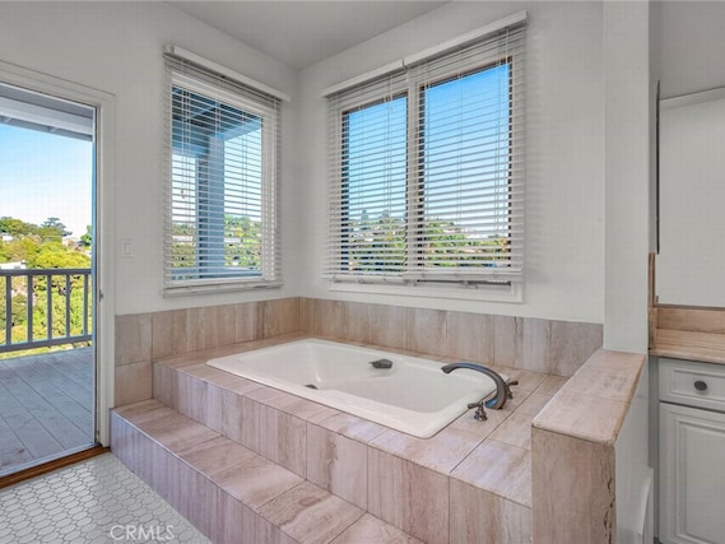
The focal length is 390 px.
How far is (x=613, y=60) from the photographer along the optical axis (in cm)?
155

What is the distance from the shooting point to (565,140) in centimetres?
206

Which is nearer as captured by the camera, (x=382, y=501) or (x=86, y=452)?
(x=382, y=501)

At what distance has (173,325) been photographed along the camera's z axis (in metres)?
2.47

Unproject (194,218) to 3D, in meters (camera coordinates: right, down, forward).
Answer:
(-1.13, -0.36, 2.58)

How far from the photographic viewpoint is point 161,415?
210 centimetres

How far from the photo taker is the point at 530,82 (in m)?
2.16

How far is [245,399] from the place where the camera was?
175cm

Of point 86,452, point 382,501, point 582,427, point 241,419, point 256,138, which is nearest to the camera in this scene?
point 582,427

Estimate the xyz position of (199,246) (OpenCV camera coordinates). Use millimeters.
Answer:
(-1110, -174, 2621)

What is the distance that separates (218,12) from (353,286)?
2.03 metres

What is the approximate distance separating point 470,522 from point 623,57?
1.72 meters

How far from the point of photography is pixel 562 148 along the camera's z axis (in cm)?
207

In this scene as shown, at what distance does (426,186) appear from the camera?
8.31 feet

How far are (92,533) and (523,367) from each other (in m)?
2.13

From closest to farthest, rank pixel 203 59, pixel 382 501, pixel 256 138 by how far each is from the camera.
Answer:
pixel 382 501, pixel 203 59, pixel 256 138

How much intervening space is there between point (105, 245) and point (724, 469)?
2.95 m

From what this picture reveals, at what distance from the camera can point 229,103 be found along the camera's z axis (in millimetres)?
2776

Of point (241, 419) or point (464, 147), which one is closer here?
point (241, 419)

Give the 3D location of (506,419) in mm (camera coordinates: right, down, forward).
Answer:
(564, 581, 1563)

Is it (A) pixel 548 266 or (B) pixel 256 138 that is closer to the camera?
(A) pixel 548 266

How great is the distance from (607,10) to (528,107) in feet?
2.09

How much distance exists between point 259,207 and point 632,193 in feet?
7.74
